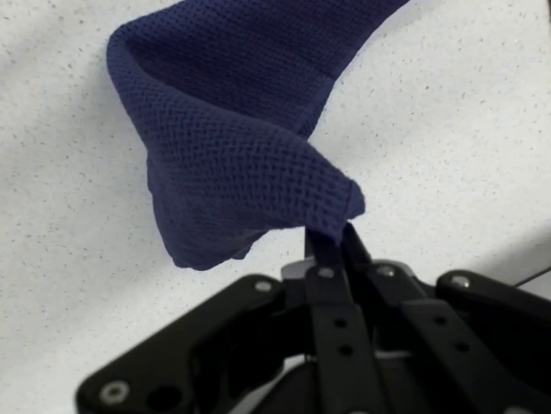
| the point at (105, 232) camera range | 376mm. |
| the point at (485, 247) camera distance | 502mm. |
| the point at (452, 330) depth from viewpoint | 96mm. |
| the point at (542, 242) range from camera | 519mm. |
